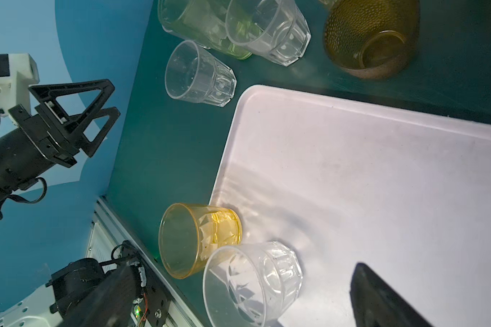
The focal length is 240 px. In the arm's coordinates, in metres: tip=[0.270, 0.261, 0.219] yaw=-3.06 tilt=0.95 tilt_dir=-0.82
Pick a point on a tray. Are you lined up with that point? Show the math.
Tray: pixel (446, 200)
Spot straight below the gripper: (368, 237)
Offset right in the image ~ 0.065 m
Offset up in the image ~ 0.035 m
Image right, in the arm's axes = (cos(yaw), sin(yaw)) = (cos(-3.06), sin(-3.06)) = (-0.997, -0.082)
Image up, in the arm's axes = (-sin(yaw), cos(yaw)) = (0.082, -0.997)
Move = offset right * image right + offset up * image up = 0.065 * (-0.997, -0.082) + 0.035 * (0.082, -0.997) = (-0.062, -0.040) m
New position = tip + move = (0.270, 0.261) + (-0.062, -0.040) = (0.208, 0.221) m
Distance to move = sqrt((-0.062)**2 + (-0.040)**2) = 0.074 m
Lined up (within 0.02 m)? 0.074 >= 0.02, so no
